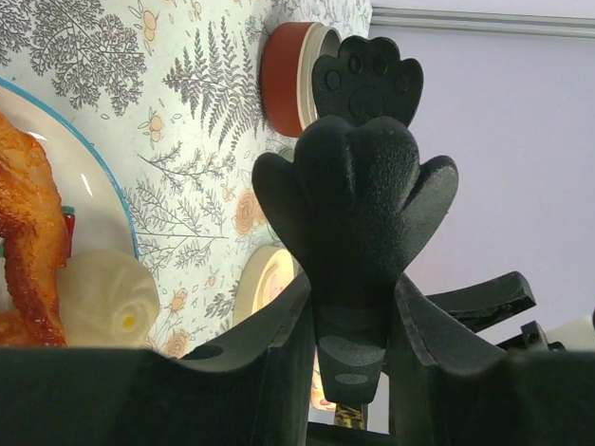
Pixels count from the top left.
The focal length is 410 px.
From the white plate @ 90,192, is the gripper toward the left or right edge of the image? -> Right
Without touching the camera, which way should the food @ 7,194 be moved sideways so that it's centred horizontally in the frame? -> Right
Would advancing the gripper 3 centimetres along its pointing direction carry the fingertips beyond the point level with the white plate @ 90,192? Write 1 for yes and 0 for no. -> 0
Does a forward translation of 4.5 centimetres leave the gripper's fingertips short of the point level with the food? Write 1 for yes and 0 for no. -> 0
